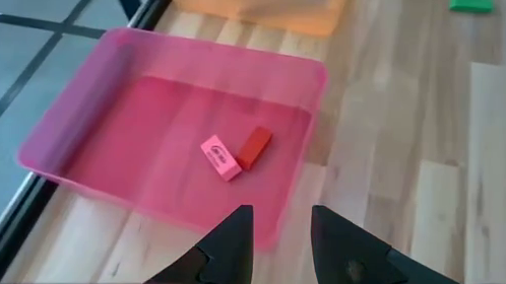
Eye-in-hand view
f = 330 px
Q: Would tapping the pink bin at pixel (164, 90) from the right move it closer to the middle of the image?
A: no
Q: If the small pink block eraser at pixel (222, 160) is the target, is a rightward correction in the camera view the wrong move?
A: yes
